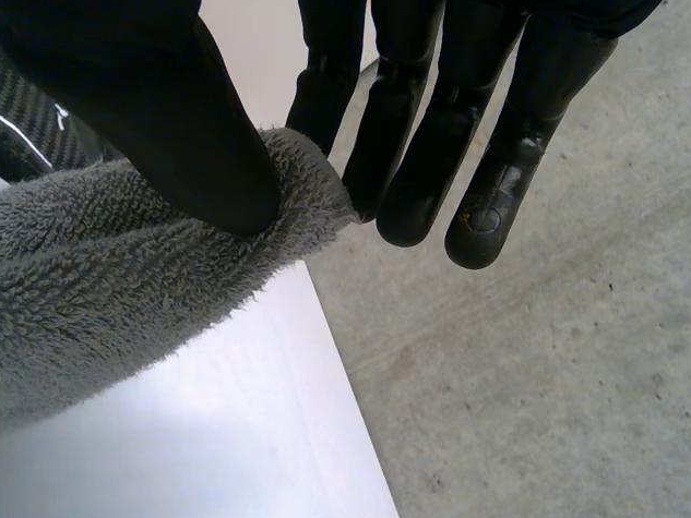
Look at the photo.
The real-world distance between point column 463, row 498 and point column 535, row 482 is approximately 103 mm.
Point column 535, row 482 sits 572 mm from the camera.
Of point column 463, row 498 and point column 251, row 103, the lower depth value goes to point column 463, row 498.
